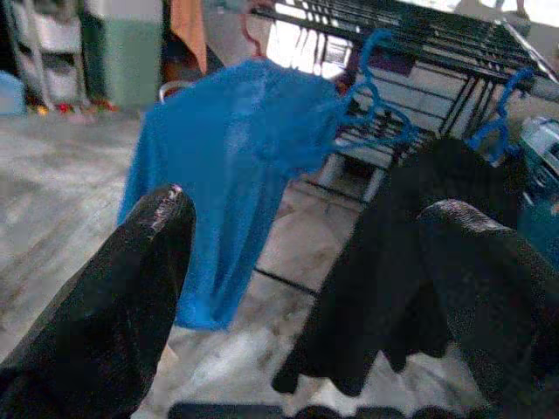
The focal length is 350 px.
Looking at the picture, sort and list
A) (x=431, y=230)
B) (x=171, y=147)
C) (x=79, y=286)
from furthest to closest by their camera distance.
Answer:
(x=171, y=147), (x=431, y=230), (x=79, y=286)

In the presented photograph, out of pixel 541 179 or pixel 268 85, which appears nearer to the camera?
pixel 268 85

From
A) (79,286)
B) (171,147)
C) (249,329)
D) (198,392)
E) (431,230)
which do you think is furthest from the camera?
(249,329)

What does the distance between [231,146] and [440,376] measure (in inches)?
36.03

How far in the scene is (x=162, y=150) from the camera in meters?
0.599

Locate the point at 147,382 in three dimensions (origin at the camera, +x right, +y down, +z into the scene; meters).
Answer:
(-0.028, 0.037, 0.074)

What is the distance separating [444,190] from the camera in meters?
0.468

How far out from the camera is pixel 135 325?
6.6 centimetres

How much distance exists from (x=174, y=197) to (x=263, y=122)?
57.4 centimetres

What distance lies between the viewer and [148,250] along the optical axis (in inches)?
2.72

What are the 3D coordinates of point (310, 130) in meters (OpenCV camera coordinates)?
(0.061, -0.150, 0.695)

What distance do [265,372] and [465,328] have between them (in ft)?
3.126

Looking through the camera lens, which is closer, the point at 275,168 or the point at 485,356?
the point at 485,356

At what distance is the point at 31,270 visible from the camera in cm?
103.6

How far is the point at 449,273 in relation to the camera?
8.9 cm

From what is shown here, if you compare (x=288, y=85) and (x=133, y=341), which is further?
(x=288, y=85)

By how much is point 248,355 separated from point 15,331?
593 mm

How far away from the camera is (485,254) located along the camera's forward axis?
0.075 metres

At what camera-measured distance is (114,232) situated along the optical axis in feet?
0.245

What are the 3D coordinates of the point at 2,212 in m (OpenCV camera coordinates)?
(-0.950, 0.021, 1.203)

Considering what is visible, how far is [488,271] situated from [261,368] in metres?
0.971

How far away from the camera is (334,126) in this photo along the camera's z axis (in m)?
0.712
